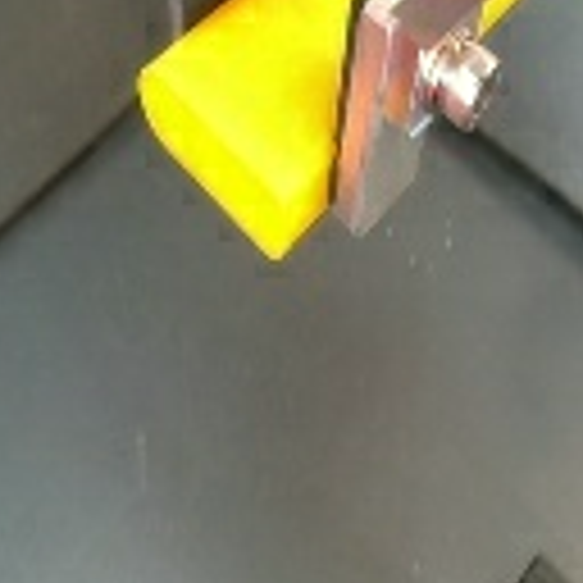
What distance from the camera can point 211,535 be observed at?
24.5cm

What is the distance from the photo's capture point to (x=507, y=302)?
0.293 metres

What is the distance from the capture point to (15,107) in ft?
0.901

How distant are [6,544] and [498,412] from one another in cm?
17.9

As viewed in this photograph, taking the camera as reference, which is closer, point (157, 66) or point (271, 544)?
point (157, 66)

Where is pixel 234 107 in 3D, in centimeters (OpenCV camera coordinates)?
(-1.1, -2.7, 13.8)

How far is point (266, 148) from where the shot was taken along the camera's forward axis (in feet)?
0.440

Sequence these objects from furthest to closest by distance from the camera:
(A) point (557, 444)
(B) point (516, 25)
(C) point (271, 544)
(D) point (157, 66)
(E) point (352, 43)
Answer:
(B) point (516, 25) → (A) point (557, 444) → (C) point (271, 544) → (D) point (157, 66) → (E) point (352, 43)

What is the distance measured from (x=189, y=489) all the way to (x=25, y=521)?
0.056 m

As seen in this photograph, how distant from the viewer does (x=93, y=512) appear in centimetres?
24.4

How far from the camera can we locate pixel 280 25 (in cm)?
14.9

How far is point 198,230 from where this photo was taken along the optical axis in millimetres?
293

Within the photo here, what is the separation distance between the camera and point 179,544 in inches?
9.57

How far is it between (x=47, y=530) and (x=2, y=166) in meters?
0.109

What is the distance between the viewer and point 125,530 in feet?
0.797

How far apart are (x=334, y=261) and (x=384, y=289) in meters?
0.022

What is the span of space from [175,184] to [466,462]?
0.143m

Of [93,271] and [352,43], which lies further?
[93,271]

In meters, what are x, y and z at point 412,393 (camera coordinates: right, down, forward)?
(0.045, 0.029, 0.273)

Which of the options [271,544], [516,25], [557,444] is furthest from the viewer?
[516,25]

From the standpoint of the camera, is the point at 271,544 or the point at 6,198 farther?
the point at 6,198

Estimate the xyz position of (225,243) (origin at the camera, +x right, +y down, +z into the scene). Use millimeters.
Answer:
(-27, -15, 291)
